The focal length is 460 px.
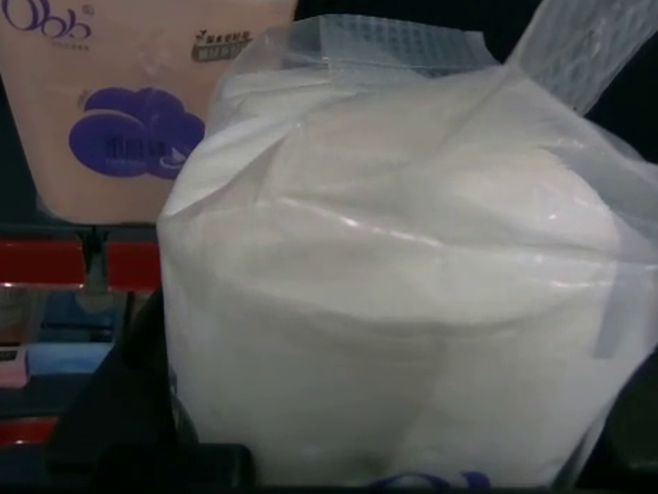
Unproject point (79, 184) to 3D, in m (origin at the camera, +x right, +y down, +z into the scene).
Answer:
(-0.156, -0.039, 0.282)

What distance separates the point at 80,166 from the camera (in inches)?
10.70

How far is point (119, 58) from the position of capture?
22.2cm

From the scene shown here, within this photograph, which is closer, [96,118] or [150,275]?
[96,118]

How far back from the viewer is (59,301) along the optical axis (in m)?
0.647

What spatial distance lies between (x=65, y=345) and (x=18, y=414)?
0.104 metres

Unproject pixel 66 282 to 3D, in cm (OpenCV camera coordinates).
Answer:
(-19.1, 2.6, 32.9)

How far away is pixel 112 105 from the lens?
24.2cm

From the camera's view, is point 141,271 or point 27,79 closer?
point 27,79

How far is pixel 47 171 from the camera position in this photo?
0.893 feet

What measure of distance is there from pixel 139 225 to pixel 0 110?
6.55 inches

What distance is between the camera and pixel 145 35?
21.5 centimetres

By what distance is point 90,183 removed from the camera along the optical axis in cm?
28.2

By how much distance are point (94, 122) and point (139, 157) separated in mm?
32

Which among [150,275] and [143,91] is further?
[150,275]

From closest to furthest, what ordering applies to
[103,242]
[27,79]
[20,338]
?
[27,79], [103,242], [20,338]

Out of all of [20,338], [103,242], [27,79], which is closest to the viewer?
[27,79]

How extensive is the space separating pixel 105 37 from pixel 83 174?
95mm

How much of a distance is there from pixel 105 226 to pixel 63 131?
8.2cm

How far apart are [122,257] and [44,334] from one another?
1.344ft

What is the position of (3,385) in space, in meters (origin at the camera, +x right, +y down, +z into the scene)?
(-0.439, 0.187, 0.604)

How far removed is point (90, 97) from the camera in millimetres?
237

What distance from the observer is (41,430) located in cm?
61.1
